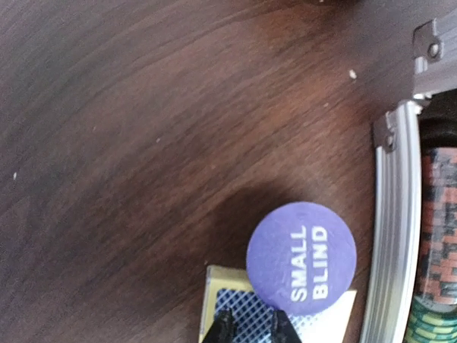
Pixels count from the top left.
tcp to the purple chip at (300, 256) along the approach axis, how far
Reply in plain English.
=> Projected onto the approach axis, the distance from the fingertips to the purple chip at (300, 256) comes to 0.8 cm.
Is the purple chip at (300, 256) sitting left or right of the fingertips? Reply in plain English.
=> From the hand's current position, the purple chip at (300, 256) is to the right.
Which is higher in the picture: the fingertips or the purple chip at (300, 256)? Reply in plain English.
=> The purple chip at (300, 256) is higher in the picture.
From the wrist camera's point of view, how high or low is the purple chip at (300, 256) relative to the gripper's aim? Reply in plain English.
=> Looking through the wrist camera, the vertical separation between the gripper's forward line and the purple chip at (300, 256) is 2.8 cm up.
